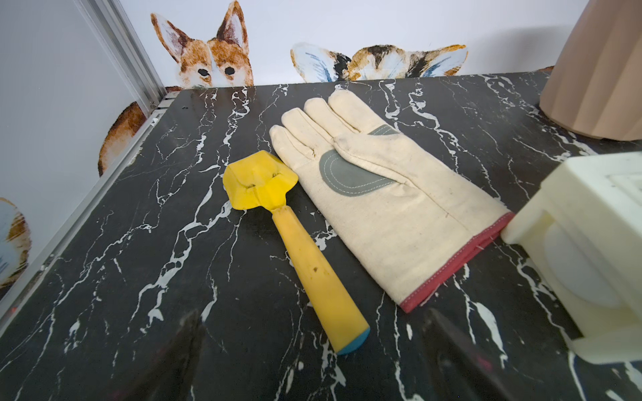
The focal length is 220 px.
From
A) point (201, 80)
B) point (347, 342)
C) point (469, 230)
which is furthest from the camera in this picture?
point (201, 80)

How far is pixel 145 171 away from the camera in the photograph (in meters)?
0.259

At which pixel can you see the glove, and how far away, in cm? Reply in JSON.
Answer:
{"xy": [382, 195], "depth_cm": 21.2}

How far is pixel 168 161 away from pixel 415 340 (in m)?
0.297

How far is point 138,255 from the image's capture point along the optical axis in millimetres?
193

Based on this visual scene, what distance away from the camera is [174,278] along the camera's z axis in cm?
17.9

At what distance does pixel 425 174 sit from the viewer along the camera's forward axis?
22.0cm

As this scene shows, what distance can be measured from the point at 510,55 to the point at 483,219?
35.1cm

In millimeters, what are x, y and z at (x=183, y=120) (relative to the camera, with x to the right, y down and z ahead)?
(-188, -101, 321)

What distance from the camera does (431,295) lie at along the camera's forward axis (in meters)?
0.161

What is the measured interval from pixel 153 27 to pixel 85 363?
16.49 inches

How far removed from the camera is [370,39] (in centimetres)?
35.9

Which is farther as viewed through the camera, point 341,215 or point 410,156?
point 410,156

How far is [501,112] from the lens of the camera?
295 mm

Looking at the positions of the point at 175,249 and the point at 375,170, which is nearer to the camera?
the point at 175,249

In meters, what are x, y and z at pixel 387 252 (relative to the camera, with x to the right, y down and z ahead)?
(0.058, 0.041, 0.177)

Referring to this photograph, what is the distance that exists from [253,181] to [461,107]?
0.968 ft

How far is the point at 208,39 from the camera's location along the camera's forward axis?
0.361 metres
